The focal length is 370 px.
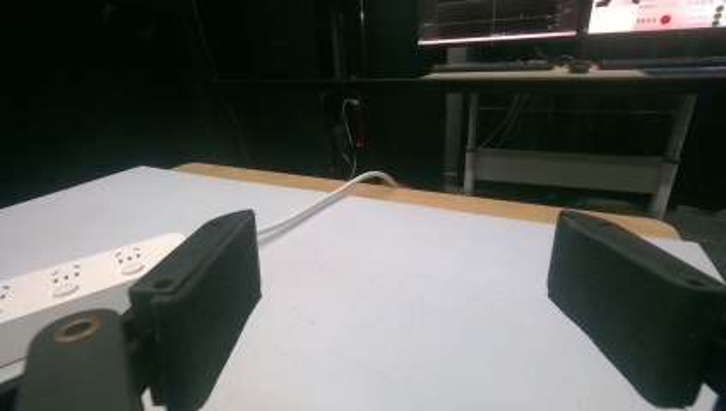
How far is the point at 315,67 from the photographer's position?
64.06 inches

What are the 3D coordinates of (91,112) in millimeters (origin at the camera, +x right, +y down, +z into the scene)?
(-851, -297, 1160)

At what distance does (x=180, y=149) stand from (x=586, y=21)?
5.374 feet

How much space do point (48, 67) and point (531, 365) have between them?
1.373m

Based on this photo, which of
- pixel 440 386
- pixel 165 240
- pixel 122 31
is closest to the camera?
pixel 440 386

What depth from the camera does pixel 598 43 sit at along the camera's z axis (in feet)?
5.037

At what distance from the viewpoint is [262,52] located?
1619 millimetres

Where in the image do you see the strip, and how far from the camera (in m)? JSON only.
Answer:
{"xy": [76, 279], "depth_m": 0.286}

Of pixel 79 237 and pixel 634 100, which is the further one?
pixel 634 100

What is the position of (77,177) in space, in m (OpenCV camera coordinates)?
(-0.882, -0.091, 1.144)

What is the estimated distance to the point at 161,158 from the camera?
140.5cm

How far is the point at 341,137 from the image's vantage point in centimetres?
204.6

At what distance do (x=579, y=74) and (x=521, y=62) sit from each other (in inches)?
11.68

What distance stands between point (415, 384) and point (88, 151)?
1.329 meters

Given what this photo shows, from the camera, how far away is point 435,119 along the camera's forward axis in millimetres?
1976

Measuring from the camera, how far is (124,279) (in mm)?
284

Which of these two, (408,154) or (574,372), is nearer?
(574,372)

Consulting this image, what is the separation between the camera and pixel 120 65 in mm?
1217
